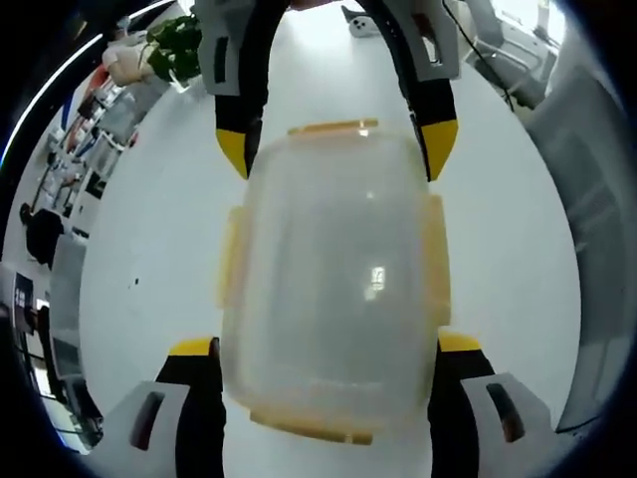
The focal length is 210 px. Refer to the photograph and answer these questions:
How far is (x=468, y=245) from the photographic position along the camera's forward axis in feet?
0.478

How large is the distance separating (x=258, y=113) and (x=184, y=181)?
23.4 centimetres

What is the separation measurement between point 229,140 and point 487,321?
225mm

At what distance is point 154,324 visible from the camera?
0.191 metres

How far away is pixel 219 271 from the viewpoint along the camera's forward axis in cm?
19.0

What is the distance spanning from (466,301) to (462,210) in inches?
3.06

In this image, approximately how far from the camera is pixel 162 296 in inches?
7.89

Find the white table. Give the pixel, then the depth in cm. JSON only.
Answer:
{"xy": [149, 259], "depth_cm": 22.8}

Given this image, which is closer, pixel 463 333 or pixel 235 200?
pixel 463 333

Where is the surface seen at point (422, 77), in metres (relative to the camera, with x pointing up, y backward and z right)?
(0.072, -0.066, 0.044)

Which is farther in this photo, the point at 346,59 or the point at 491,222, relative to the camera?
the point at 346,59

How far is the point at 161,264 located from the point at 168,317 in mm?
72

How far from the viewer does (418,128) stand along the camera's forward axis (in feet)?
0.293

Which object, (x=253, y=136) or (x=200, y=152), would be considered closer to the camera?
(x=253, y=136)

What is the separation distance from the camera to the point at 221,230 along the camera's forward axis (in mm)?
206

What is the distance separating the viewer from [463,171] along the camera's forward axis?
16.6 centimetres

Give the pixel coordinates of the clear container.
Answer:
(333, 289)

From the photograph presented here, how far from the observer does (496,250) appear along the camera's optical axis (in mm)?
137

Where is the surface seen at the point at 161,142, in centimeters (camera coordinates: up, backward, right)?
(23.2, -35.7, -39.1)
